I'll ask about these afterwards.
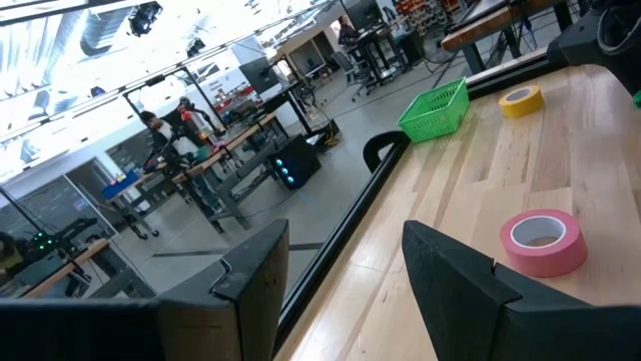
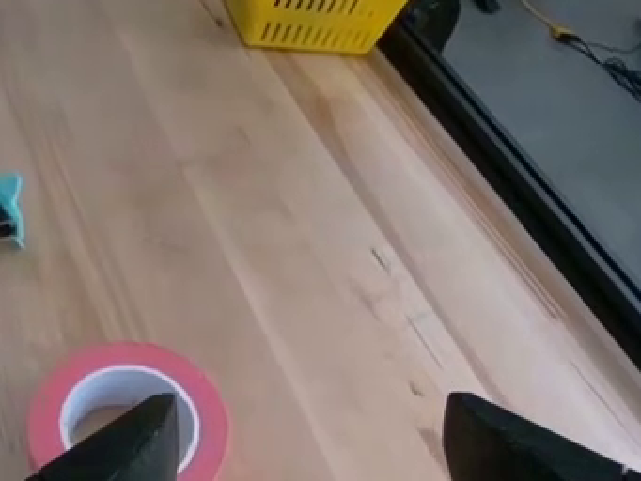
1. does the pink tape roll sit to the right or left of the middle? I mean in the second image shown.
left
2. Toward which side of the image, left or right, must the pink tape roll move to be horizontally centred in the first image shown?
left
